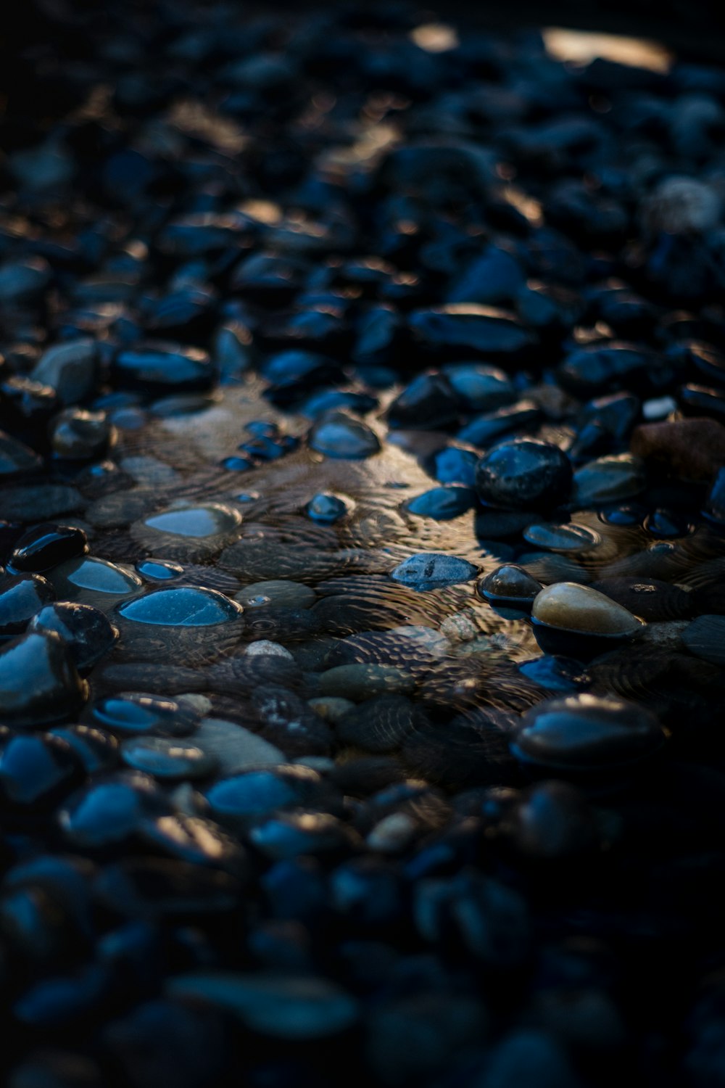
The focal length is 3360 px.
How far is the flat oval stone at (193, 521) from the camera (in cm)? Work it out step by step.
Edge pixels: (148, 527), (238, 511)
Real size ≈ 3.7 cm
Size in the image = √((238 − 148)² + (527 − 511)²) = 91 px
Depth = focal length × real size / size in the image = 3360 × 3.7 / 91 = 136.6 cm
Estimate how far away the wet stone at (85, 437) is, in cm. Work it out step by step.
Edge pixels: (51, 434), (112, 434)
Real size ≈ 2.6 cm
Size in the image = 112 − 51 = 61 px
Depth = focal length × real size / size in the image = 3360 × 2.6 / 61 = 143.2 cm
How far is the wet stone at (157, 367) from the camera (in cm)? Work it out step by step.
Edge pixels: (113, 367), (213, 367)
Real size ≈ 4.4 cm
Size in the image = 213 − 113 = 100 px
Depth = focal length × real size / size in the image = 3360 × 4.4 / 100 = 147.8 cm
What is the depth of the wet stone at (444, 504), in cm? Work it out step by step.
Edge pixels: (409, 513), (474, 492)
Real size ≈ 2.8 cm
Size in the image = √((474 − 409)² + (513 − 492)²) = 68 px
Depth = focal length × real size / size in the image = 3360 × 2.8 / 68 = 138.4 cm
